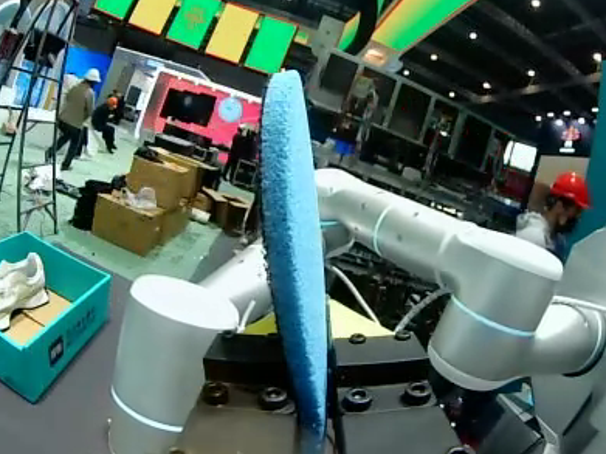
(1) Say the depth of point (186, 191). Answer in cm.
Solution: 354.5 centimetres
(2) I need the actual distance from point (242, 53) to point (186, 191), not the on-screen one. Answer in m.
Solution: 4.284 metres
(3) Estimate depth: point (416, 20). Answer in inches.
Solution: 186.6 inches
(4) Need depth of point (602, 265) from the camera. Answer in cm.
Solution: 35.2 centimetres
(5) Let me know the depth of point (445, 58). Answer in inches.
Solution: 237.6 inches
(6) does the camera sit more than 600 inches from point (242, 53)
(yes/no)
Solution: no
